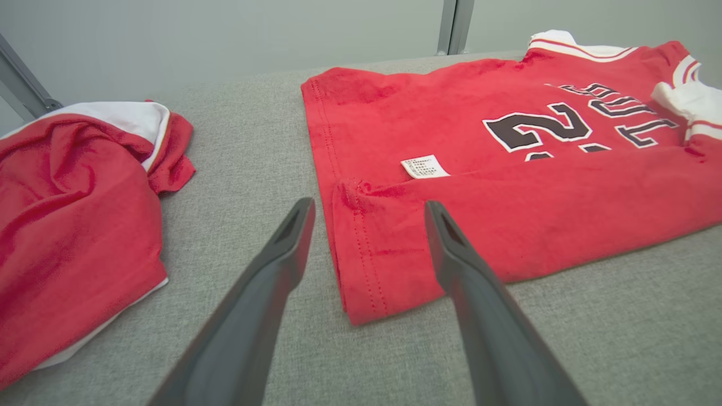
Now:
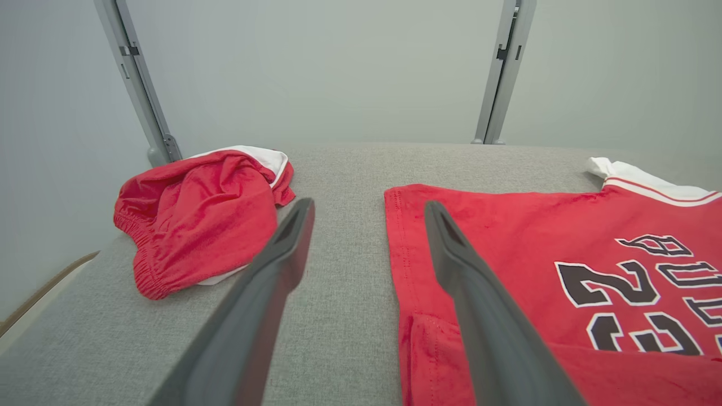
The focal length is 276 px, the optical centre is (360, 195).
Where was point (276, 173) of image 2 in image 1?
[154, 140]
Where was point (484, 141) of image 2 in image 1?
[448, 52]
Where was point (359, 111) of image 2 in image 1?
[291, 30]
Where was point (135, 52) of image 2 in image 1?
out of view
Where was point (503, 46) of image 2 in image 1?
out of view
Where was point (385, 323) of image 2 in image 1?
[358, 380]
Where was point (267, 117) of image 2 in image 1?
[171, 54]
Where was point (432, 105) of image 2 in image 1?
[382, 12]
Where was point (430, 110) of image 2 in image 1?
[381, 20]
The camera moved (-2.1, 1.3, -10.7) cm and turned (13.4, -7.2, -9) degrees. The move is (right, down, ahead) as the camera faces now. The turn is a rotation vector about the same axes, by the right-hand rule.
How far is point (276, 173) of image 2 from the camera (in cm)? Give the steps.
Same point in image 1: (154, 140)
Lens distortion: small
With the camera's turn undone = (154, 140) rotated by (-13.4, 7.2, 9) degrees = (213, 181)
Parallax in x = 213 − 276 = -63 px
Pixels from centre = 213 − 360 = -147 px
Depth = (focal length × move right − pixels from centre × move ahead) ÷ parallax = (276 × (-2.1) − (-147) × (-10.7)) ÷ (-63) = (-579.6 − 1572.9) ÷ (-63) = -2152.5 ÷ (-63) = 34.2 cm
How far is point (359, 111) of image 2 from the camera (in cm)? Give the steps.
Same point in image 1: (291, 30)
Lens distortion: small
With the camera's turn undone = (291, 30) rotated by (-13.4, 7.2, 9) degrees = (351, 105)
Parallax in x = 351 − 359 = -8 px, too small to triangulate
Depth ≈ 81.7 cm
